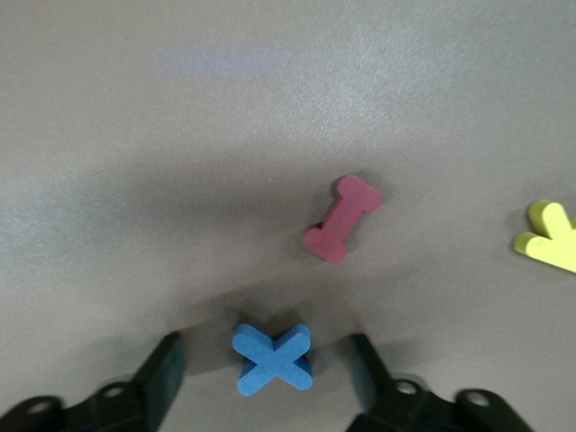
Tell me how far into the scene pixel (79, 357) sits, measured from the camera. Roughly is fine.
150 millimeters

Tell me how far into the scene the yellow letter near (549, 236) sits, measured from the camera. Roughly is fine.
128 millimeters

Tell me how far into the scene the red letter near (342, 219) sits, measured from the camera. Roughly is fine.
128 millimeters

Tell me how far into the scene pixel (166, 384) sits, measured from the camera. Roughly is fine.
134 millimeters

Tell me how far into the scene pixel (258, 108) sits, measured from the camera. Roughly is fine.
129 millimeters

Tell me how far into the scene pixel (364, 51) sits, measured from the camera. Roughly is fine.
125 millimeters

how far away is the red letter near (342, 219) from the yellow letter near (549, 236)
Roughly is fine.
77 millimeters

